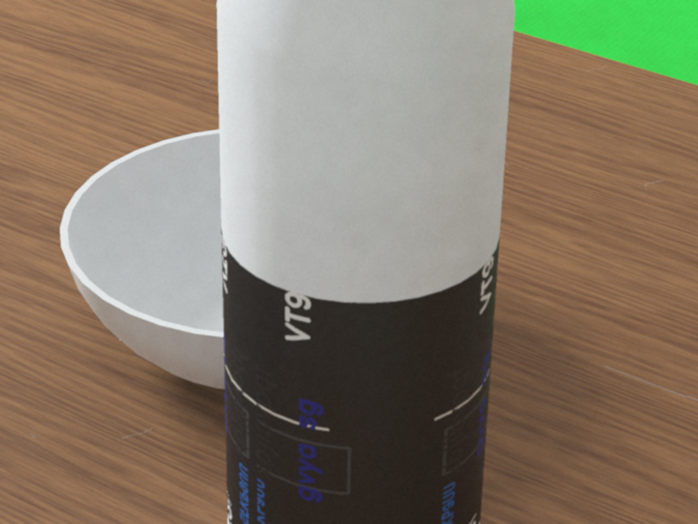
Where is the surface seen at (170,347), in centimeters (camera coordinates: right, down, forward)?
(-6.8, 3.3, 76.0)

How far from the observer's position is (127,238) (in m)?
0.86

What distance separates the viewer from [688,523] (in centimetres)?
74.7

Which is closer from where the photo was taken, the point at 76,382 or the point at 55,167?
the point at 76,382

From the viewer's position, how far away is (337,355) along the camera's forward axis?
1.974ft

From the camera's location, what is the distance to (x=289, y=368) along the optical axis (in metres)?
0.61

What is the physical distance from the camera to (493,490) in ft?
2.50

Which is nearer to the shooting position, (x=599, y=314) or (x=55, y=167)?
(x=599, y=314)

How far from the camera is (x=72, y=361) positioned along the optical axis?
829 millimetres

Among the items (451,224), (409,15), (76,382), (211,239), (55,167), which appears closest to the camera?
(409,15)

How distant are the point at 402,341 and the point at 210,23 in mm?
534

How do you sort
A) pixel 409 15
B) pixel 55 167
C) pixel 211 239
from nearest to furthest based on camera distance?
pixel 409 15 → pixel 211 239 → pixel 55 167

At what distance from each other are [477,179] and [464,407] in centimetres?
8.4

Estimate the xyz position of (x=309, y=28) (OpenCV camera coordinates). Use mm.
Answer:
(-11, -65, 551)

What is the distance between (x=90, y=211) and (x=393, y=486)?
259 millimetres

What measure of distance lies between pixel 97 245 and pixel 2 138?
0.567 ft

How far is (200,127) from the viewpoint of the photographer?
1.00 meters

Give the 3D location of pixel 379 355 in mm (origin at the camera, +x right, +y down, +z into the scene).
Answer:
(9, 28, 601)

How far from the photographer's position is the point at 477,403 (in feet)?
2.10

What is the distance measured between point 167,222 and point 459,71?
33.5cm

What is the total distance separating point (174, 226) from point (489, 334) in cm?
27.3

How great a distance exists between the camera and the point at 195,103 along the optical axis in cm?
102.2
